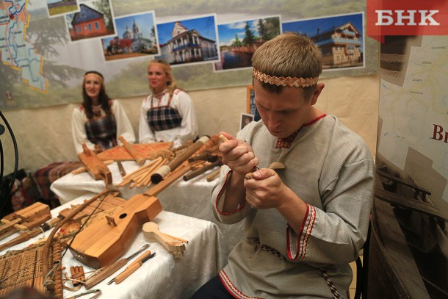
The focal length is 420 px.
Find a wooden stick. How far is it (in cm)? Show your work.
Pixel: (177, 161)
Edge pixels: (151, 181), (207, 137)
Apparent size = √((207 − 151)² + (181 − 137)²) = 71 px
Actual size ≈ 28.6 cm
Distance from the camera = focal length × actual size / apparent size = 420 × 28.6 / 71 = 169.2 cm
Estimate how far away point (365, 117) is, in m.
2.223
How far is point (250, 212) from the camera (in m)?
1.194
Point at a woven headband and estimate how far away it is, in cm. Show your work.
Pixel: (284, 80)
Edge pixels: (253, 76), (316, 83)
Apparent size = √((316 − 253)² + (83 − 76)²) = 63 px
Actual size ≈ 14.7 cm
Distance from the camera = focal length × actual size / apparent size = 420 × 14.7 / 63 = 98.0 cm
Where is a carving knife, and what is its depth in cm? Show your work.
Pixel: (111, 269)
Edge pixels: (85, 286), (148, 245)
Apparent size = √((148 − 85)² + (286 − 245)²) = 75 px
Actual size ≈ 20.4 cm
Distance from the camera = focal length × actual size / apparent size = 420 × 20.4 / 75 = 114.2 cm
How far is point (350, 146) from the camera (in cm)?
104.7
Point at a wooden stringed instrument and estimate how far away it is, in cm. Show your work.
Pixel: (114, 231)
Edge pixels: (78, 260), (156, 197)
Apparent size = √((156 − 78)² + (260 − 197)²) = 100 px
Actual size ≈ 29.7 cm
Distance from the camera = focal length × actual size / apparent size = 420 × 29.7 / 100 = 124.7 cm
